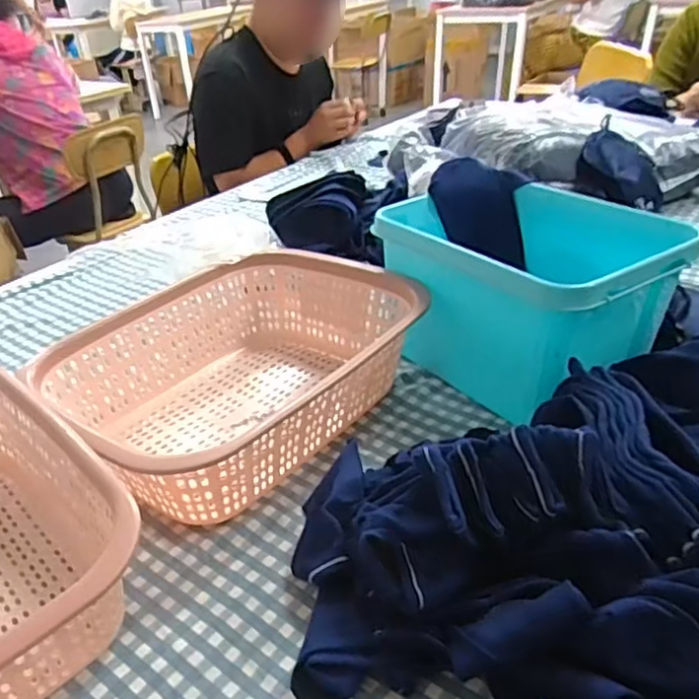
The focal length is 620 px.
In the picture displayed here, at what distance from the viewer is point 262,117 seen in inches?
60.91

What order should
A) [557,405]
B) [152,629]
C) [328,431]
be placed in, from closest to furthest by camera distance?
1. [152,629]
2. [557,405]
3. [328,431]

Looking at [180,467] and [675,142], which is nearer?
[180,467]

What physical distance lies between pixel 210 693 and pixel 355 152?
4.444 feet

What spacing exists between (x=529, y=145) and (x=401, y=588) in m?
0.755

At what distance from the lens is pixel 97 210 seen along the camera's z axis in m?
2.235

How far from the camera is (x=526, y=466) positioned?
412 millimetres

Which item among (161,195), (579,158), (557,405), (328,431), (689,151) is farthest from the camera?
(161,195)

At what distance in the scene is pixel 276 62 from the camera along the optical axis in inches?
61.98

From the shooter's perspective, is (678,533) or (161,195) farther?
(161,195)

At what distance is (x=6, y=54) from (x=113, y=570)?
7.880 ft

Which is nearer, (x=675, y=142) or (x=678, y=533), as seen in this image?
(x=678, y=533)

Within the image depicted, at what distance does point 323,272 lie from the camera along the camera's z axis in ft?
2.445

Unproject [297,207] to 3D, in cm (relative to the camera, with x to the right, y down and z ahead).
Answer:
(-8.3, -19.8, 95.5)

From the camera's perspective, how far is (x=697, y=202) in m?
1.112

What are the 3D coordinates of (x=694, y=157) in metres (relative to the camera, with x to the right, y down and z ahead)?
(0.529, -0.283, 1.100)

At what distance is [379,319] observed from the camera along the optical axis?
711 mm

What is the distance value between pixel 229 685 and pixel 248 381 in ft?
1.264

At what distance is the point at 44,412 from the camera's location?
0.486 meters

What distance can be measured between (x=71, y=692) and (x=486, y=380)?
0.482 metres

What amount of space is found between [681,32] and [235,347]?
1.541 metres

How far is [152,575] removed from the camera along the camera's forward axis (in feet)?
1.557

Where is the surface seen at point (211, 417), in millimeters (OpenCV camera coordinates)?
(-154, 77, 665)
